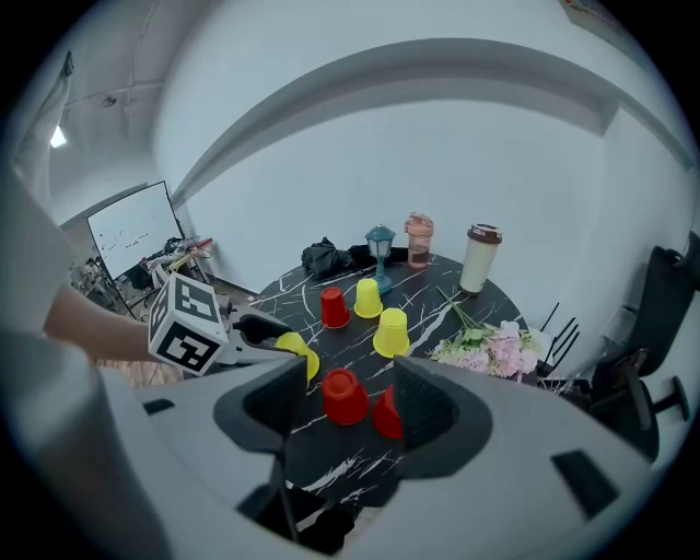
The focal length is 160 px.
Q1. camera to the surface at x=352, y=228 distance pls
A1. Depth: 80.3 centimeters.

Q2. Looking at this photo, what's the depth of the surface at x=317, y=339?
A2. That's 35.4 centimeters.

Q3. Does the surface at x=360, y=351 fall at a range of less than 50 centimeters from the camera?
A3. yes

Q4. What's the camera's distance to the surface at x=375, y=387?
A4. Depth: 25.1 centimeters.

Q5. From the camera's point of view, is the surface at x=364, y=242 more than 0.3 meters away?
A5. yes

